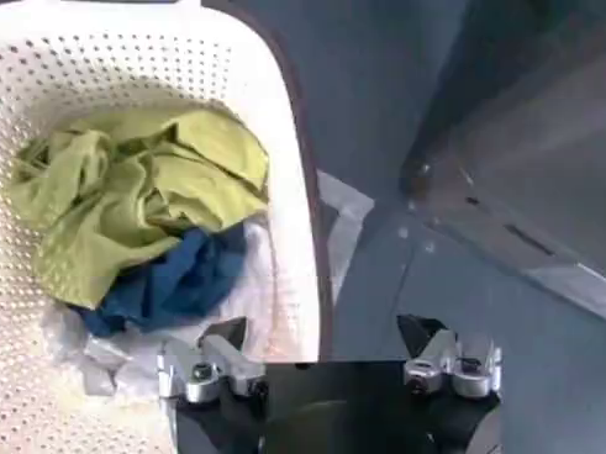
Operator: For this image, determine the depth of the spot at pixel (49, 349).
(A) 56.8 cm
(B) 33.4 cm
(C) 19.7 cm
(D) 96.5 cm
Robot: B
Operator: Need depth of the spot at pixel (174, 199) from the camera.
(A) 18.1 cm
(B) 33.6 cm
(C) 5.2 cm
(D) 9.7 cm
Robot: B
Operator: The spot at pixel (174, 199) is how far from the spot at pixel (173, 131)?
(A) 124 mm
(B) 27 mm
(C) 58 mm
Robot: C
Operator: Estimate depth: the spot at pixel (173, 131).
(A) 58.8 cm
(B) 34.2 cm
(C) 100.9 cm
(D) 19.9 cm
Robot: B
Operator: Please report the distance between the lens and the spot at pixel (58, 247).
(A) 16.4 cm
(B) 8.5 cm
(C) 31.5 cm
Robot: C
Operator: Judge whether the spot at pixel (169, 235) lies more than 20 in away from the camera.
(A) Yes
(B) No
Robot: B
